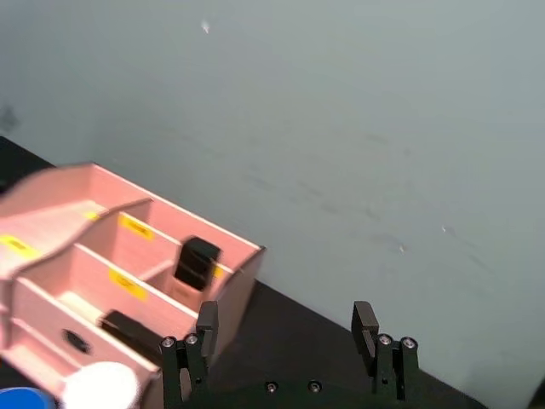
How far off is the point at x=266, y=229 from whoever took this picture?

The depth is 56.7 cm.

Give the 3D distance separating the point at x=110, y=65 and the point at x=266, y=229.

That's roughly 43.0 cm.

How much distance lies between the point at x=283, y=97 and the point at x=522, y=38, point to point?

Straight line: 30.0 cm.

